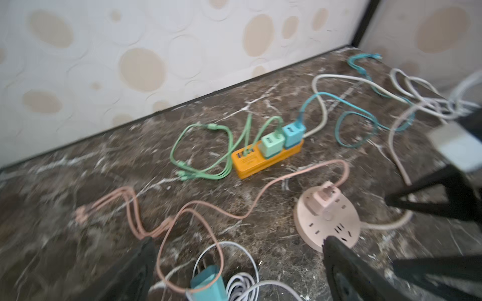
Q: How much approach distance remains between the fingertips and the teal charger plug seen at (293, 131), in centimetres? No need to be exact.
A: 24 centimetres forward.
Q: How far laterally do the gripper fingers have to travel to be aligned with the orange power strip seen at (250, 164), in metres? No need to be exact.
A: Should be 0.03 metres to the right.
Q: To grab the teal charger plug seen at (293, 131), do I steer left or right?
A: Right, as far as I can tell.
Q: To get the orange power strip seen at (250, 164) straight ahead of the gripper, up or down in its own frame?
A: Shift down.
